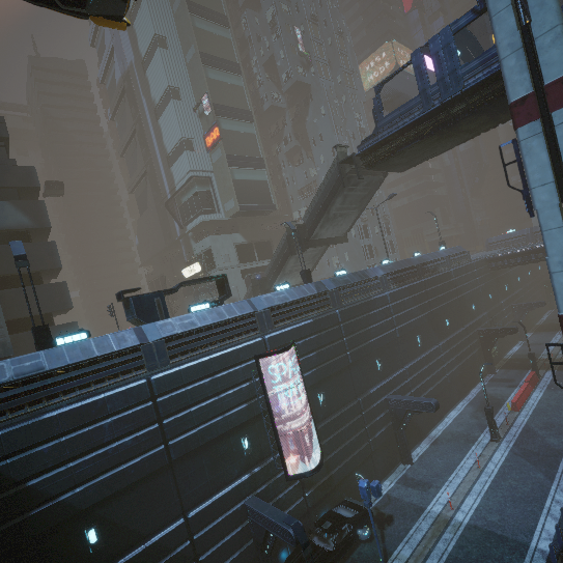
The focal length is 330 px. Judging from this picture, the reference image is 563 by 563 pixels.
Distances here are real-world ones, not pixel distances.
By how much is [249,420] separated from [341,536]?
301 inches

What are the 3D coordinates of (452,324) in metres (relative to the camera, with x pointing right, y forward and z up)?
(16.72, 31.39, -4.20)

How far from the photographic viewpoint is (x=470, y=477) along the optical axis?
19446 millimetres

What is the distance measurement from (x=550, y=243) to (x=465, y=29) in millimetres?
12163

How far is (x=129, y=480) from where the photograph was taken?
1264 cm

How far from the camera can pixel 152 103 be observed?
43158 millimetres

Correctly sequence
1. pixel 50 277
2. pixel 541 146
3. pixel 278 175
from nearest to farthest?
pixel 541 146 → pixel 50 277 → pixel 278 175

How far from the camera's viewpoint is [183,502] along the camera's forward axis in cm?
1381

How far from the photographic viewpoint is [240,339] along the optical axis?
1765 centimetres

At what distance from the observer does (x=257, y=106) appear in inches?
2147

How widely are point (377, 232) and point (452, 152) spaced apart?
3381 centimetres

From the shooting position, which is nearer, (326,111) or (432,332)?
(432,332)

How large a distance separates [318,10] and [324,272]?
40691mm

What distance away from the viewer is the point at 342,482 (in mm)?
19301

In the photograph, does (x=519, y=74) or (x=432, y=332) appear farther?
(x=432, y=332)

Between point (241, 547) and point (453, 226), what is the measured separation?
6807 cm

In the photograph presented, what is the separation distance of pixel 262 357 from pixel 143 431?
603 centimetres

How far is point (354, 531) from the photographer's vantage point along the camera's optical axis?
52.2 ft

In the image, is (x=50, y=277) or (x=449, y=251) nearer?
(x=50, y=277)

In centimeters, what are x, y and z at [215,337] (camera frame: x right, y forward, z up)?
(-322, 1636, -279)

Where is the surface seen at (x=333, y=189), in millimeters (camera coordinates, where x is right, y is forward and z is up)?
(3673, 23340, 6392)

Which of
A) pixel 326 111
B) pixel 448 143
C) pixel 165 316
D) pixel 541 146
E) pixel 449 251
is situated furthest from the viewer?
pixel 326 111

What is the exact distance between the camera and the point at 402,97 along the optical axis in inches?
2627
